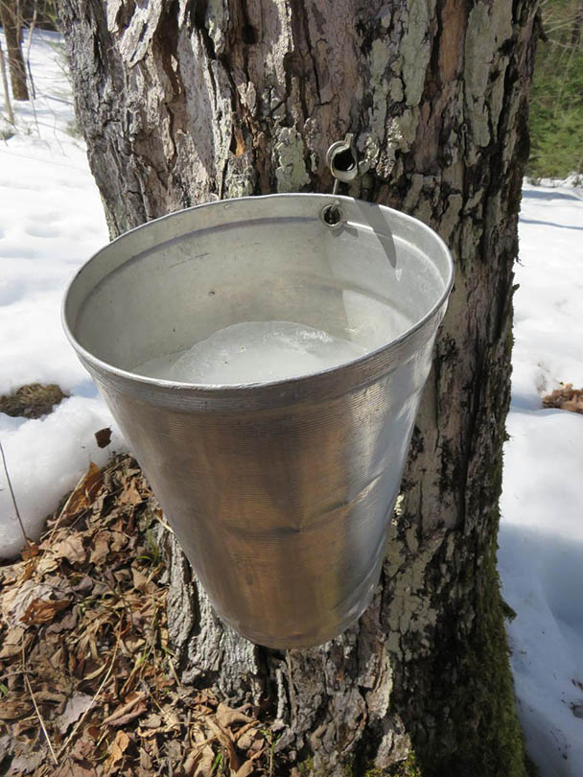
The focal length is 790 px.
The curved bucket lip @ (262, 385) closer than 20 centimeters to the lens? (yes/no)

no

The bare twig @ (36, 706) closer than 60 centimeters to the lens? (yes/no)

no

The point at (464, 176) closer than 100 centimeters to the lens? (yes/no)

yes

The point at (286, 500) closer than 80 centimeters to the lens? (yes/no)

yes

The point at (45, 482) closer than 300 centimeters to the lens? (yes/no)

yes

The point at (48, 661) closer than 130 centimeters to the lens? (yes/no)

yes

